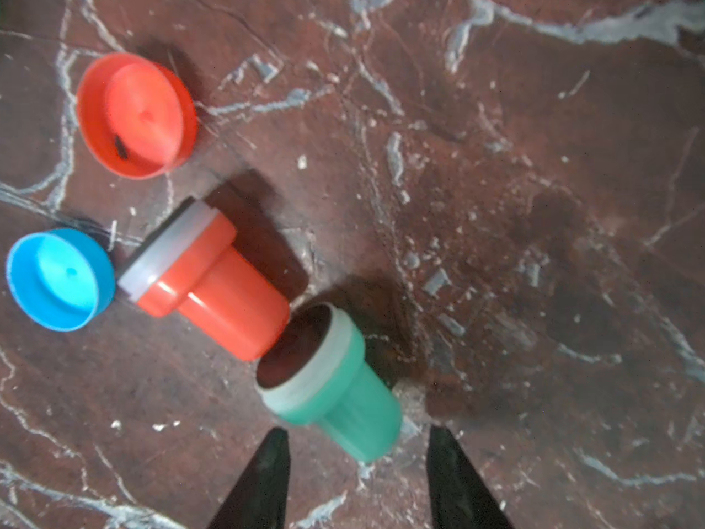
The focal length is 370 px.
Question: If the green stamp at column 334, row 384 were shoved straight toward the red cap at column 137, row 115, which way would it slide in the camera's view, right or left?
(a) left
(b) right
Answer: a

Question: If this photo were printed mirror-reversed across a two-page spread, which page would the red cap at column 137, row 115 be on, left or right?
(a) left
(b) right
Answer: b

Question: Were the photo printed and hung upside down on a wall, which of the red stamp at column 209, row 282 or the green stamp at column 334, row 384 would be seen nearer the floor?
(a) the green stamp
(b) the red stamp
Answer: b

Question: Suppose the photo fades out column by column, beginning on the right. Is the red stamp at column 209, row 282 gone before the middle of the picture?
(a) yes
(b) no
Answer: b

